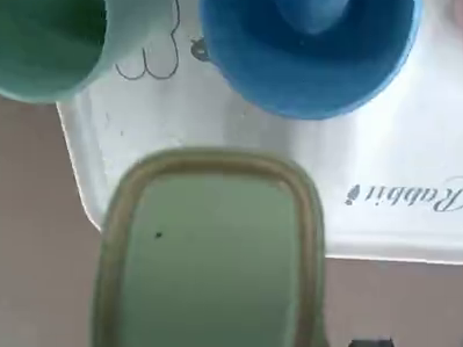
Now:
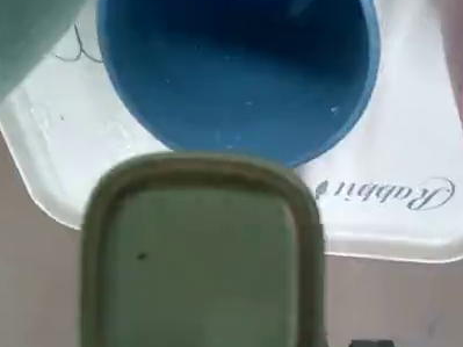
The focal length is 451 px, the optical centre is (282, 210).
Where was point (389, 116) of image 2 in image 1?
[413, 118]
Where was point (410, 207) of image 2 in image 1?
[436, 208]
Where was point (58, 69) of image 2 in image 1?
[121, 86]
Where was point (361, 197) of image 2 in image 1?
[390, 201]
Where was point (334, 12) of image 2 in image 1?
[368, 14]
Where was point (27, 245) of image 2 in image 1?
[70, 266]
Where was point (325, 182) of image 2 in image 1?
[357, 187]
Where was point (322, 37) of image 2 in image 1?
[358, 36]
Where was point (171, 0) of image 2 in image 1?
out of view
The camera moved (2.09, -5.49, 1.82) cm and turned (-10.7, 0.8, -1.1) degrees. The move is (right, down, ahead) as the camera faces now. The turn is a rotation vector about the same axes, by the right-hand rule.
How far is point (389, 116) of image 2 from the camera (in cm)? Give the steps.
Match in image 1: (413, 118)
Lens distortion: small
With the camera's turn undone = (413, 118) rotated by (10.7, -0.8, 1.1) degrees = (416, 29)
Parallax in y = 29 - 116 = -87 px
Pixels from centre = 29 - 210 = -181 px
Depth = (focal length · move down - pixels from centre · move ahead) / parallax = (451 · (-5.49) - (-181) · 1.82) / (-87) = (-2475.99 - (-329.42)) / (-87) = -2146.57 / (-87) = 24.7 cm
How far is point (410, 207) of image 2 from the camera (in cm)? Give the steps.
Match in image 1: (436, 208)
Lens distortion: small
With the camera's turn undone = (436, 208) rotated by (10.7, -0.8, 1.1) degrees = (432, 126)
Parallax in y = 126 - 207 = -81 px
Pixels from centre = 126 - 210 = -84 px
Depth = (focal length · move down - pixels from centre · move ahead) / parallax = (451 · (-5.49) - (-84) · 1.82) / (-81) = (-2475.99 - (-152.88)) / (-81) = -2323.11 / (-81) = 28.7 cm
